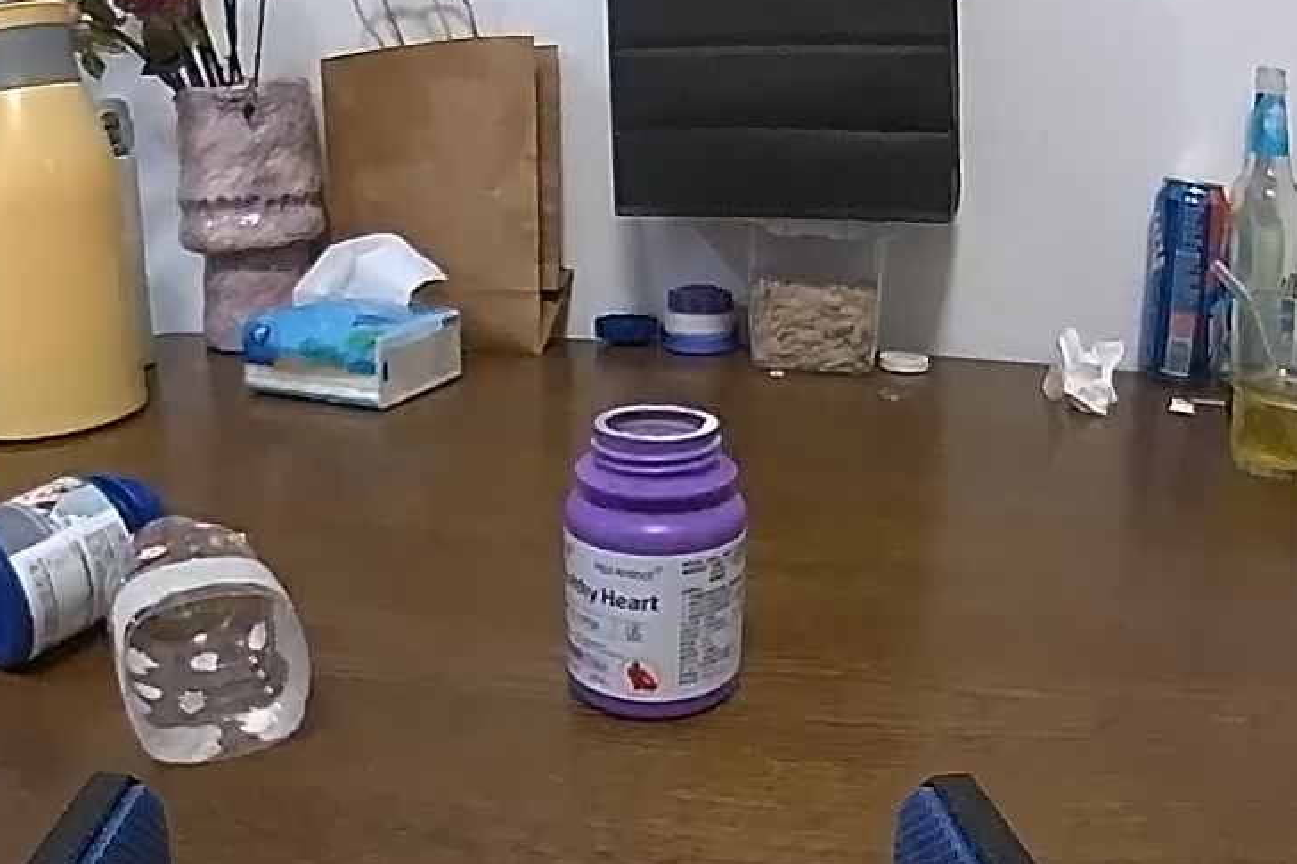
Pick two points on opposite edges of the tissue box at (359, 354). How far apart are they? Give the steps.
Actual span ≈ 16.2 cm
Opposite edges: (242, 349), (461, 360)
Apparent span = √((461 − 242)² + (360 − 349)²) = 219 px
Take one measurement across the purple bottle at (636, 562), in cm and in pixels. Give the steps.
Actual span ≈ 5.9 cm
Opposite edges: (565, 562), (743, 562)
Apparent span = 743 − 565 = 178 px
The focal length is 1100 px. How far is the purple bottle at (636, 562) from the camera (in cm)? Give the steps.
Distance from the camera = focal length × actual span ÷ apparent span = 1100 × 5.9 ÷ 178 = 36.5 cm
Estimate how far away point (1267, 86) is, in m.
0.676
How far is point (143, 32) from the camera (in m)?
0.852
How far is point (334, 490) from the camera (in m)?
0.604
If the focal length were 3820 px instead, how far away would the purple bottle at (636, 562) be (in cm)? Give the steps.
Distance from the camera = focal length × actual span ÷ apparent span = 3820 × 5.9 ÷ 178 = 126.6 cm
